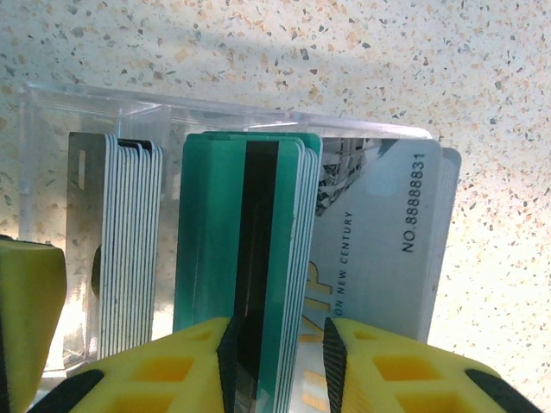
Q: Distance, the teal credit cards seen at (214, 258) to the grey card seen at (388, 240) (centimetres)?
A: ~4.7 cm
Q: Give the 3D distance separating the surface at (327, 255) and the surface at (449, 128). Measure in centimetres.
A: ~11.1 cm
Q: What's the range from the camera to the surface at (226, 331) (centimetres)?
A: ~7.9 cm
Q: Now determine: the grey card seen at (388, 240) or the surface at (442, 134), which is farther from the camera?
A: the surface at (442, 134)
